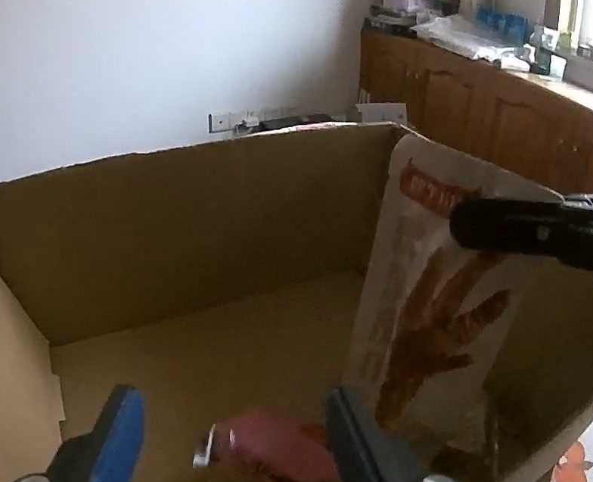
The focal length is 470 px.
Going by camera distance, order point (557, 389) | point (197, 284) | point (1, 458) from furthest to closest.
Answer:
point (197, 284) > point (557, 389) > point (1, 458)

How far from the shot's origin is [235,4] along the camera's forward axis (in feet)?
5.664

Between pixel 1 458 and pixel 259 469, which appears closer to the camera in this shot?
pixel 1 458

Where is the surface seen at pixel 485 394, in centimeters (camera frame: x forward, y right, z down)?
(27.2, 12.5, 9.6)

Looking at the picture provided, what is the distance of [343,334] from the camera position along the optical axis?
0.321 metres

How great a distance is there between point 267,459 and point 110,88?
1.778 m

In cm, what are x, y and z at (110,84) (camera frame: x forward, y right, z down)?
(166.0, -71.7, -63.4)

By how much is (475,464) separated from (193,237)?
22.1cm

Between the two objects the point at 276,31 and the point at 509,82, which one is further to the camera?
the point at 276,31

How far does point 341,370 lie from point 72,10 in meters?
1.710

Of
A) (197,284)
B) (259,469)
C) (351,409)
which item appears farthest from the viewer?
(197,284)

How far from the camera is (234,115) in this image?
6.557 ft

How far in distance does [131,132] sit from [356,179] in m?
1.685

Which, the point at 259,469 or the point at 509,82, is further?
the point at 509,82

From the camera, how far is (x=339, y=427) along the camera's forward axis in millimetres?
100

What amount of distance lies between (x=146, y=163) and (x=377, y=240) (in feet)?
0.460

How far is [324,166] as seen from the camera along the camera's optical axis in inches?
12.51

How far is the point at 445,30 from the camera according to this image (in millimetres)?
1672

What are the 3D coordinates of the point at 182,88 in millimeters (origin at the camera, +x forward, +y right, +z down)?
(1819, -457, -639)

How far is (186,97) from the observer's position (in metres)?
1.850

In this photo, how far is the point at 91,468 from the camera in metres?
0.076

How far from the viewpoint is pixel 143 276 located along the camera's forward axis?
291 millimetres

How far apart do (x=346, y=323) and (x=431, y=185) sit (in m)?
0.172
